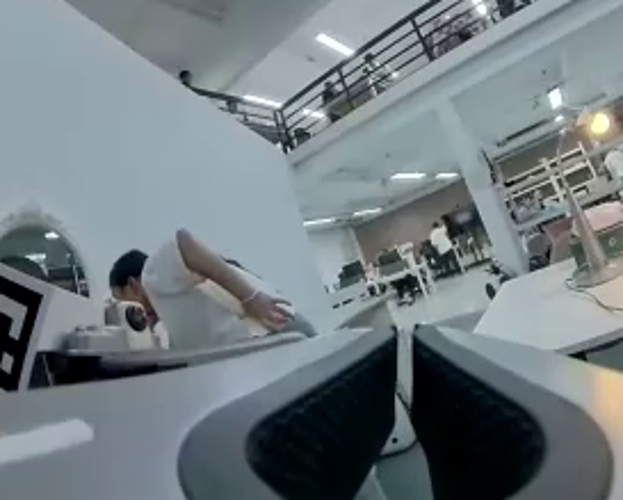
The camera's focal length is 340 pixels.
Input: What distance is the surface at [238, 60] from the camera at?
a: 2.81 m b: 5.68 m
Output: b
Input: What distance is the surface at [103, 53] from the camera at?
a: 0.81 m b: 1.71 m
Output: b
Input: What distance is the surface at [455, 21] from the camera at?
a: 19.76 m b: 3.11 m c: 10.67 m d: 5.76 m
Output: b
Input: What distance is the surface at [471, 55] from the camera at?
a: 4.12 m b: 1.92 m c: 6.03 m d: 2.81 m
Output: d
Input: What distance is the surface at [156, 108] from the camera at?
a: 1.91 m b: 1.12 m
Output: a
